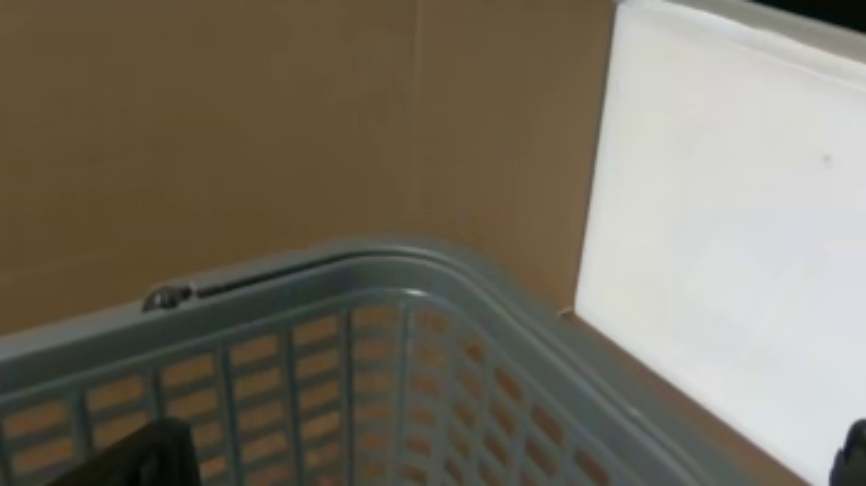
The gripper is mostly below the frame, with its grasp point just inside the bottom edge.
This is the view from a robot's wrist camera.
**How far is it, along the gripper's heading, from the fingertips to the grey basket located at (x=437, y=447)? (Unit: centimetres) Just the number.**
30.0

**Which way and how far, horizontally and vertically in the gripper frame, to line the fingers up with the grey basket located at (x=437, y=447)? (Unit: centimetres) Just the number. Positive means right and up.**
[-4.5, -29.3]

